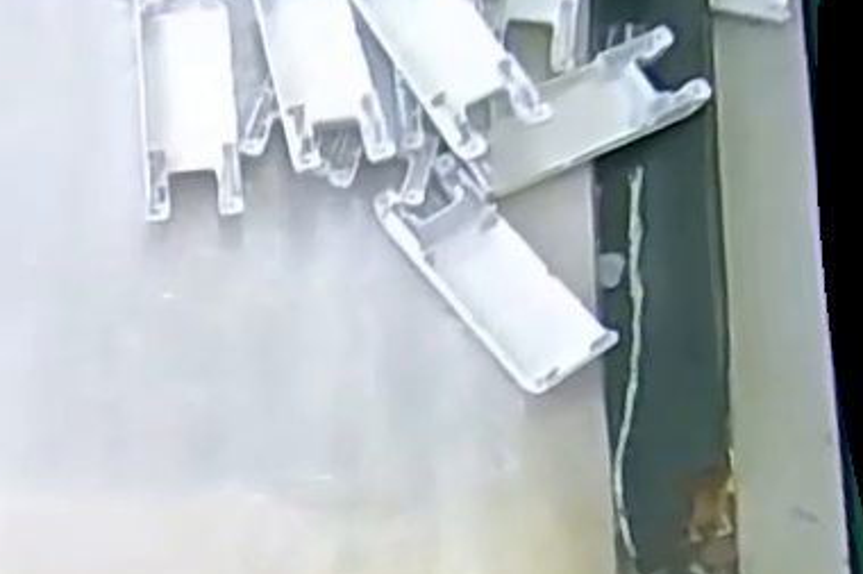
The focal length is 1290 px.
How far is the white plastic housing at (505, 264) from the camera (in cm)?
51.3
